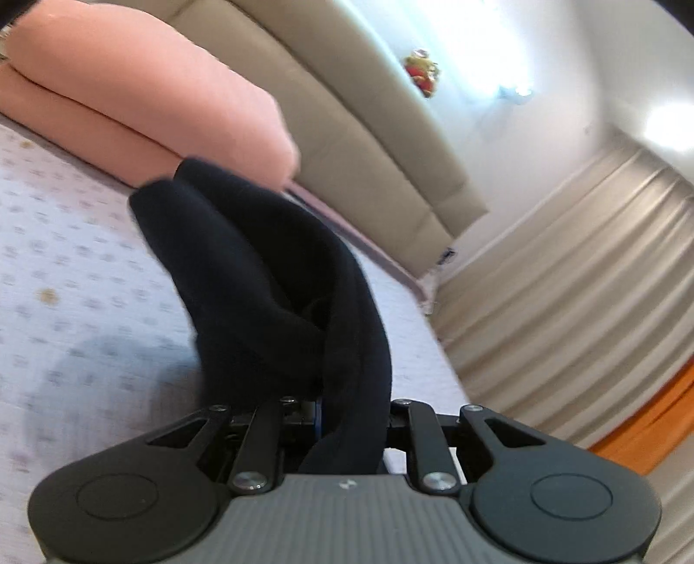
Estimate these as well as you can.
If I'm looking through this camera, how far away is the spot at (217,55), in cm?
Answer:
63.3 cm.
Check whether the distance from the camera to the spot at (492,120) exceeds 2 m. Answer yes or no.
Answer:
No.
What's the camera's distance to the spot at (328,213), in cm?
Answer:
109.5 cm.
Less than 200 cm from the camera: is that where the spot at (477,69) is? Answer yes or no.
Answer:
Yes.
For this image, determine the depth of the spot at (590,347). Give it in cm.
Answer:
138.9 cm.
